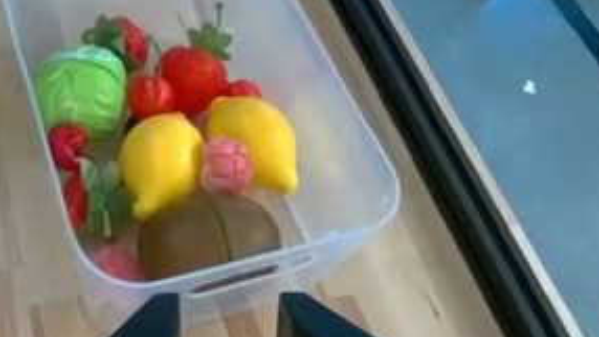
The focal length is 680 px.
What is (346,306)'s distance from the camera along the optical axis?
0.349 m

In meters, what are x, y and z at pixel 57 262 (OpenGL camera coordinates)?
(-0.117, -0.046, -0.315)

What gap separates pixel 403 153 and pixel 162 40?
0.519ft

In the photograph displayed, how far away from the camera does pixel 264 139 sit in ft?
1.097

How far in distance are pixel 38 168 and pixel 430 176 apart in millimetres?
218

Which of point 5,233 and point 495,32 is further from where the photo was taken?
point 495,32

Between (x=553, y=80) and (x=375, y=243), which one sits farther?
(x=553, y=80)

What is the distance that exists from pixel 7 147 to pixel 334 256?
179 mm

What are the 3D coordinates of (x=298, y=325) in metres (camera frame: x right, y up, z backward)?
(0.000, -0.021, -0.092)

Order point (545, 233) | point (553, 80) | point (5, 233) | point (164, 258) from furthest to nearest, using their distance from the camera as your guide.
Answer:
1. point (553, 80)
2. point (545, 233)
3. point (5, 233)
4. point (164, 258)

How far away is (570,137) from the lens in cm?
173.2

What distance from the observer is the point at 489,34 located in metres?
1.866

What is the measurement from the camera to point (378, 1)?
46.0 cm

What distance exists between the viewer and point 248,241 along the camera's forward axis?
309 millimetres

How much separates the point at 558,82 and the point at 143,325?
186.7 cm

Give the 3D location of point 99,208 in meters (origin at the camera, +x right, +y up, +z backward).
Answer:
(-0.096, -0.019, -0.316)

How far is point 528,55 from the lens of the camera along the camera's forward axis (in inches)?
73.30

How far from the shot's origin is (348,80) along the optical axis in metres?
0.436

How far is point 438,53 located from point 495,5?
284 millimetres

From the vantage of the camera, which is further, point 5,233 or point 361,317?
point 361,317

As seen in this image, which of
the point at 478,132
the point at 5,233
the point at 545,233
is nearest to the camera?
the point at 5,233

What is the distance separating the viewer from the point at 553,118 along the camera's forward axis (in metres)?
1.754

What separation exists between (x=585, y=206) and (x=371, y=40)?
1315 mm
